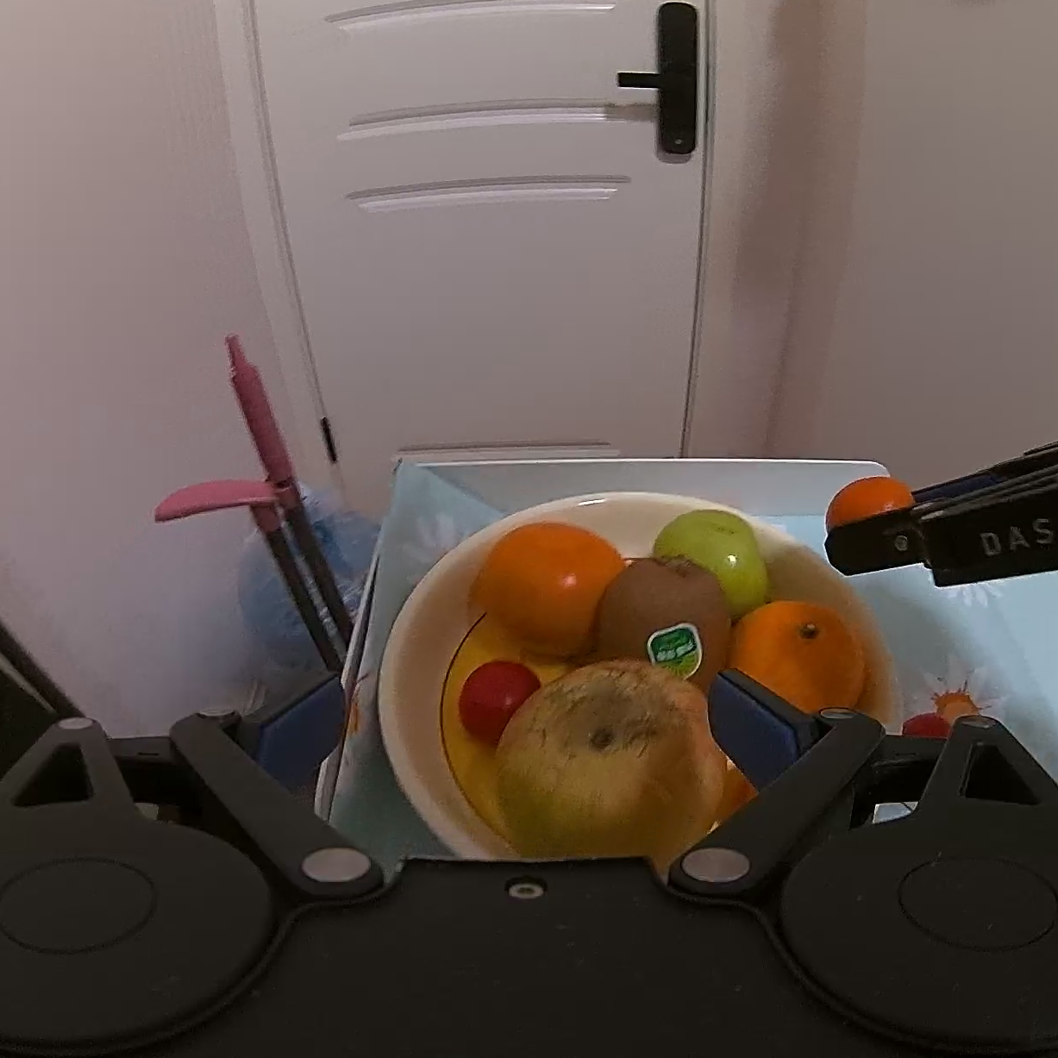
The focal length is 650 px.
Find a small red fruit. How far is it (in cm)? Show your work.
Pixel: (497, 697)
Endpoints: (466, 730), (518, 663)
Apparent size = sqrt((518 - 466)**2 + (730 - 663)**2) = 85 px
Actual size ~ 3.1 cm
Distance = focal length * actual size / apparent size = 650 * 3.1 / 85 = 23.7 cm
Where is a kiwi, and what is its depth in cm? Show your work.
Pixel: (665, 615)
Endpoints: (602, 598), (729, 632)
Apparent size = sqrt((729 - 602)**2 + (632 - 598)**2) = 131 px
Actual size ~ 4.8 cm
Distance = focal length * actual size / apparent size = 650 * 4.8 / 131 = 23.8 cm
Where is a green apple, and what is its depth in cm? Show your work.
Pixel: (716, 554)
Endpoints: (675, 518), (769, 592)
Apparent size = sqrt((769 - 675)**2 + (592 - 518)**2) = 120 px
Actual size ~ 5.0 cm
Distance = focal length * actual size / apparent size = 650 * 5.0 / 120 = 27.1 cm
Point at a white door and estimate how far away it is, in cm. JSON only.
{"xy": [492, 197], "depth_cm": 100.4}
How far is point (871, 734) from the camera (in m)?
0.088
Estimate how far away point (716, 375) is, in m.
1.227
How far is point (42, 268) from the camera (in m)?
0.513
